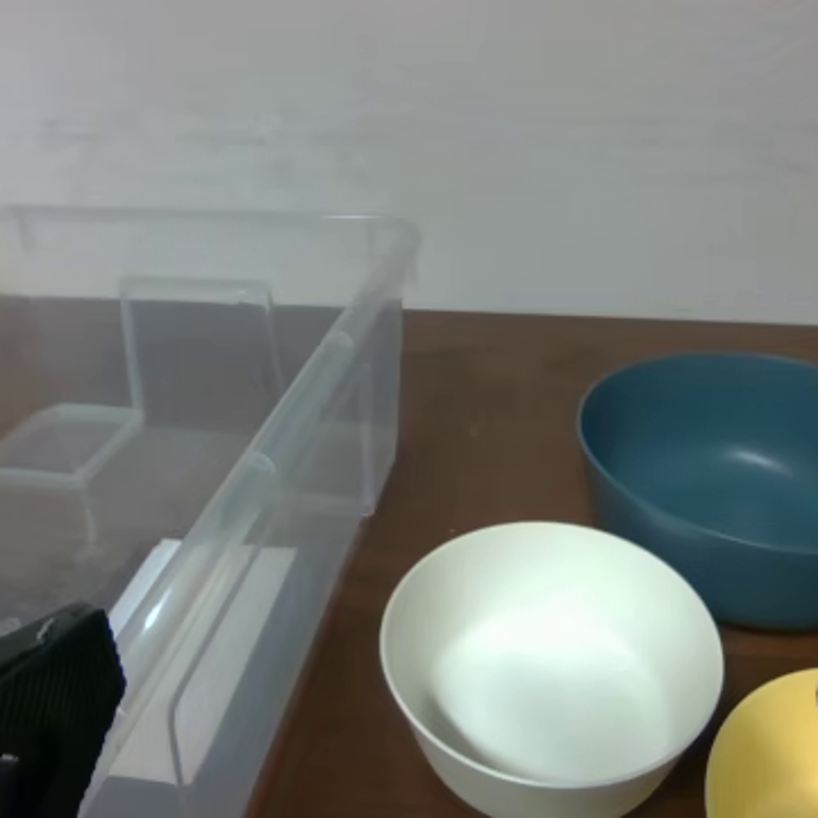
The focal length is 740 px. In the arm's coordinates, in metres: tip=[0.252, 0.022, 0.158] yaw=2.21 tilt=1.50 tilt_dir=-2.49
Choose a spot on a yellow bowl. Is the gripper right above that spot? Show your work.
Yellow bowl: at (771, 760)
Going straight down, the gripper lands: below the picture
Gap right in the picture ~ 0.094 m
Gap up in the picture ~ 0.091 m
Picture right, in the arm's axes = (cos(yaw), sin(yaw)) = (cos(2.21), sin(2.21)) = (-0.597, 0.803)
Picture up, in the arm's axes = (-sin(yaw), cos(yaw)) = (-0.803, -0.597)
Move = gap right * picture right + gap up * picture up = 0.094 * (-0.597, 0.803) + 0.091 * (-0.803, -0.597) = (-0.129, 0.021) m
New position = tip + move = (0.252, 0.022) + (-0.129, 0.021) = (0.123, 0.043) m
Length of the move = sqrt((-0.129)**2 + 0.021**2) = 0.131 m
Lined up (within 0.02 m)? 0.131 >= 0.02, so no
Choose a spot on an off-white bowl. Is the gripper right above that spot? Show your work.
Off-white bowl: at (548, 635)
Going straight down, the gripper lands: below the picture
Gap right in the picture ~ 0.027 m
Gap up in the picture ~ 0.161 m
Picture right, in the arm's axes = (cos(yaw), sin(yaw)) = (cos(2.21), sin(2.21)) = (-0.597, 0.803)
Picture up, in the arm's axes = (-sin(yaw), cos(yaw)) = (-0.803, -0.597)
Move = gap right * picture right + gap up * picture up = 0.027 * (-0.597, 0.803) + 0.161 * (-0.803, -0.597) = (-0.145, -0.074) m
New position = tip + move = (0.252, 0.022) + (-0.145, -0.074) = (0.107, -0.052) m
Length of the move = sqrt((-0.145)**2 + (-0.074)**2) = 0.163 m
Lined up (within 0.02 m)? 0.163 >= 0.02, so no
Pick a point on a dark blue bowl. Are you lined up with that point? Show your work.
Dark blue bowl: at (775, 476)
Going straight down, the gripper lands: below the picture
Gap right in the picture ~ 0.160 m
Gap up in the picture ~ 0.269 m
Picture right, in the arm's axes = (cos(yaw), sin(yaw)) = (cos(2.21), sin(2.21)) = (-0.597, 0.803)
Picture up, in the arm's axes = (-sin(yaw), cos(yaw)) = (-0.803, -0.597)
Move = gap right * picture right + gap up * picture up = 0.160 * (-0.597, 0.803) + 0.269 * (-0.803, -0.597) = (-0.312, -0.032) m
New position = tip + move = (0.252, 0.022) + (-0.312, -0.032) = (-0.060, -0.010) m
Length of the move = sqrt((-0.312)**2 + (-0.032)**2) = 0.314 m
Lined up (within 0.02 m)? 0.314 >= 0.02, so no
